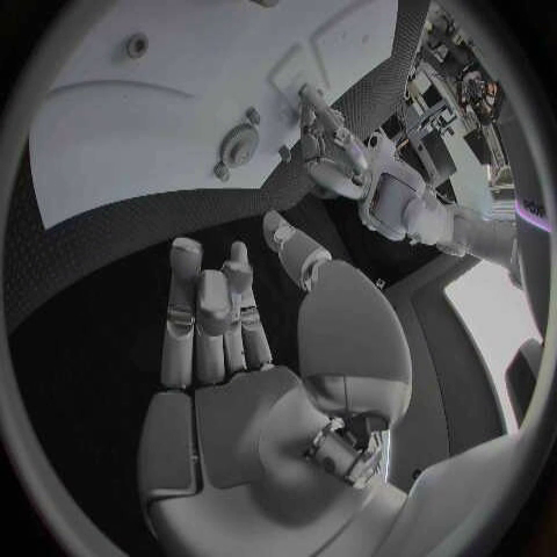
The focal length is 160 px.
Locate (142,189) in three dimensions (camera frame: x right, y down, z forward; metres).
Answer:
(-0.151, -0.081, 0.130)

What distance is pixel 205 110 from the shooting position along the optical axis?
0.12 metres

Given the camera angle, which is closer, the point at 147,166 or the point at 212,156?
the point at 147,166

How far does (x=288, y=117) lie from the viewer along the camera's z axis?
202 mm

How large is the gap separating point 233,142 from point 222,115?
0.116 feet

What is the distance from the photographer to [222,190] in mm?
269

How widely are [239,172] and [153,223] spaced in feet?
0.53

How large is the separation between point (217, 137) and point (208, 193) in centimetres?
9.9

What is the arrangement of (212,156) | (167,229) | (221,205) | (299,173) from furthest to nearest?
1. (299,173)
2. (221,205)
3. (167,229)
4. (212,156)

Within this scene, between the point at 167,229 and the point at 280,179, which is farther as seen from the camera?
the point at 280,179

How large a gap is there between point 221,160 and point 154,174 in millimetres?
97

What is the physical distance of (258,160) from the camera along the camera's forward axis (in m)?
0.26

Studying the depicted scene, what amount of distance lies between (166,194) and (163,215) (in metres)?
0.04

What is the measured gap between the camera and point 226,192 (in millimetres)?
284

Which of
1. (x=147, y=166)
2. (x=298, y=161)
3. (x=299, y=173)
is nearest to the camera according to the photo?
(x=147, y=166)

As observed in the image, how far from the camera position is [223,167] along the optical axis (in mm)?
196

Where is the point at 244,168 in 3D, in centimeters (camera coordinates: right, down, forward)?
(-5.4, -15.9, 25.6)

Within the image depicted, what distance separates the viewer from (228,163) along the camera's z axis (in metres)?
0.19

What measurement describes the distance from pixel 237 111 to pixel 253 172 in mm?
144

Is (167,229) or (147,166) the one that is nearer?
(147,166)

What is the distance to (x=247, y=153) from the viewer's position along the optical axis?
0.19 meters

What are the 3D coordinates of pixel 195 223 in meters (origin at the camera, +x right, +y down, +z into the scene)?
(-0.160, -0.089, 0.289)

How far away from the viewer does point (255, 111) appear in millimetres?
152
